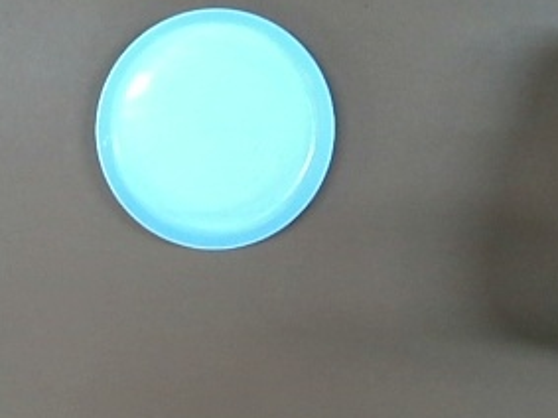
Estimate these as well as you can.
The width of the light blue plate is 18.5cm.
